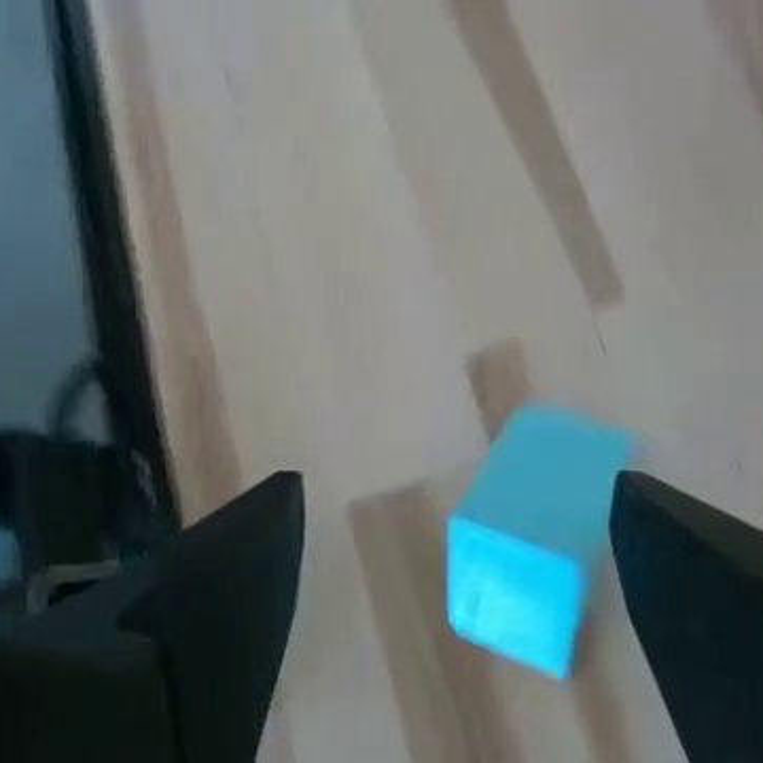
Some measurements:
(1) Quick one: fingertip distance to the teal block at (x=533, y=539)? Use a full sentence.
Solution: The distance from the fingertips to the teal block at (x=533, y=539) is 3.2 cm.
